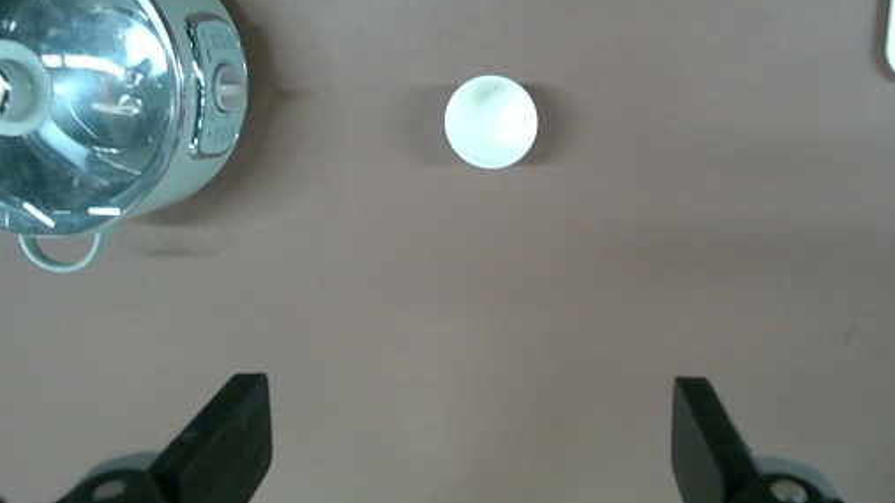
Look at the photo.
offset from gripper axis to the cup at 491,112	1 centimeter to the left and 6 centimeters up
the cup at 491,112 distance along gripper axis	41 centimeters
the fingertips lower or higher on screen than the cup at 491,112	lower
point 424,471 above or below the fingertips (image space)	below
